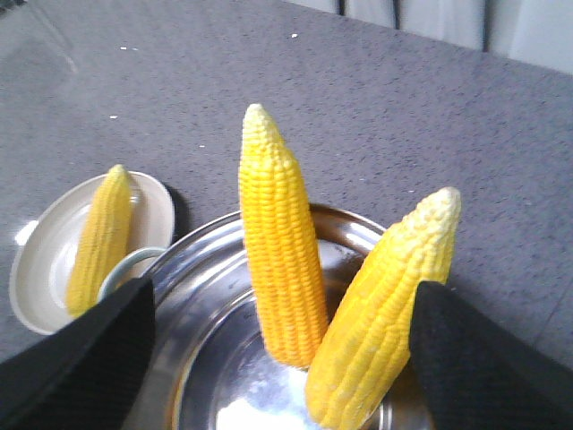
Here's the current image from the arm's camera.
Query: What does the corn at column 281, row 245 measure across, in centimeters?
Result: Around 4.3 cm, I'd say.
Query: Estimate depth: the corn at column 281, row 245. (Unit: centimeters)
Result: Roughly 26.1 cm.
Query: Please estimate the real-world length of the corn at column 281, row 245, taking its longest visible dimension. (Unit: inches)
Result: 6.8 in or so.
